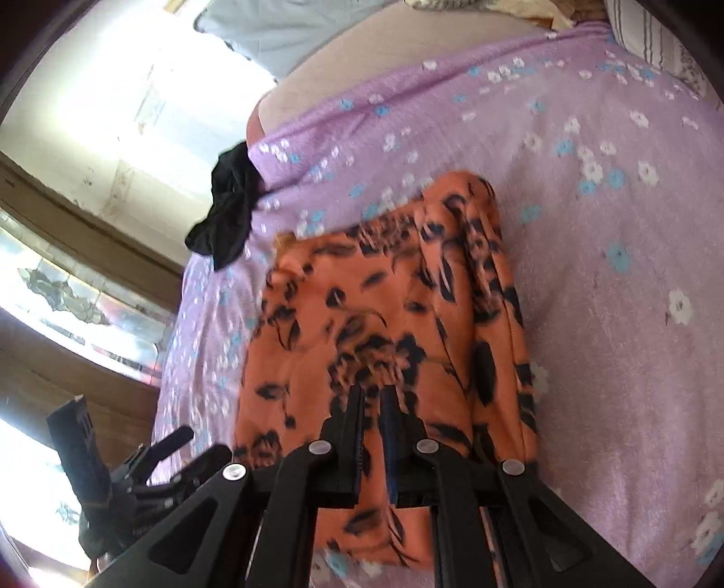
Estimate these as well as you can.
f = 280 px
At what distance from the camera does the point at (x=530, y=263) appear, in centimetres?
Close to 17.1 centimetres.
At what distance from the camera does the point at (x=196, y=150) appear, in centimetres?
Close to 133.6 centimetres.
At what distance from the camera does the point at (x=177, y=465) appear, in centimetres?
Close to 38.5 centimetres.
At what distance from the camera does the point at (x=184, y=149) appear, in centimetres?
Close to 129.4 centimetres.
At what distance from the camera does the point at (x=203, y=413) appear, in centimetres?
Close to 38.1 centimetres.
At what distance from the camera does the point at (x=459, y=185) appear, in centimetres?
Close to 17.5 centimetres.
